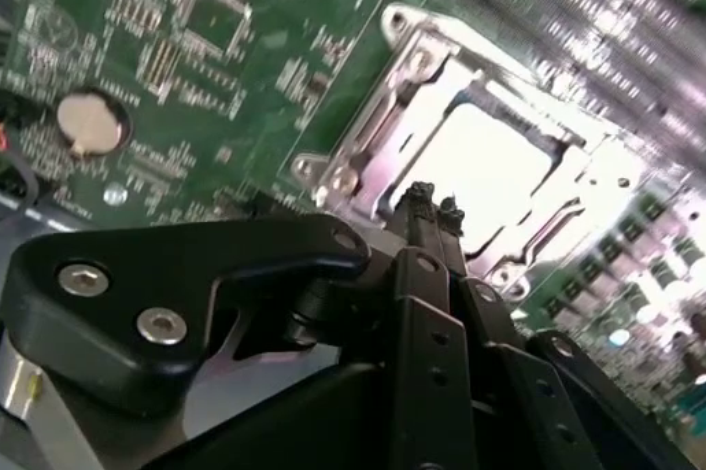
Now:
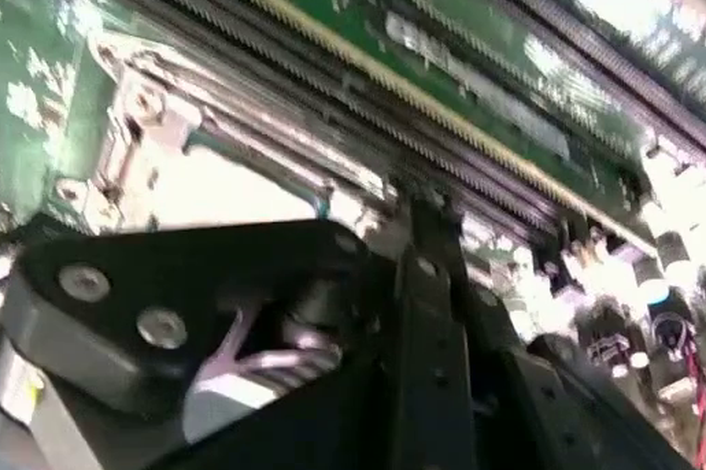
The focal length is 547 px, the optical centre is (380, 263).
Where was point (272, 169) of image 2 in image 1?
[516, 127]
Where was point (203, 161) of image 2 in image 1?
[463, 118]
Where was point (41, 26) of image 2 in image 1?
[341, 3]
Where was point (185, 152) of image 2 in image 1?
[447, 112]
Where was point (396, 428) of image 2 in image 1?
on the gripper
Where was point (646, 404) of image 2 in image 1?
out of view
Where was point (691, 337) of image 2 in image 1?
out of view
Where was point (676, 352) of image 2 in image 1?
out of view
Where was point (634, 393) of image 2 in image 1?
out of view
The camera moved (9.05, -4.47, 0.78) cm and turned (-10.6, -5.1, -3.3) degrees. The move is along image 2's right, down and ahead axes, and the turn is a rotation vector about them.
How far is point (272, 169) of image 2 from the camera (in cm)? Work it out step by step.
In image 1: (516, 127)
Lens distortion: small
Without the rotation = (516, 127) rotated by (10.6, 5.1, 3.3) degrees = (592, 18)
Shift in x = 592 - 272 = 320 px
Pixels from centre = 592 - 380 = 212 px
Depth = (focal length * move right - pixels from centre * move ahead) / shift = (547 * 9.05 - 212 * 0.78) / 320 = (4950.35 - 165.36) / 320 = 4784.99 / 320 = 15.0 cm
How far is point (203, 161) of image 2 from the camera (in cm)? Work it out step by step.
In image 1: (463, 118)
Lens distortion: small
Without the rotation = (463, 118) rotated by (10.6, 5.1, 3.3) degrees = (534, 6)
Shift in x = 534 - 203 = 331 px
Pixels from centre = 534 - 380 = 154 px
Depth = (focal length * move right - pixels from centre * move ahead) / shift = (547 * 9.05 - 154 * 0.78) / 331 = (4950.35 - 120.12) / 331 = 4830.23 / 331 = 14.6 cm
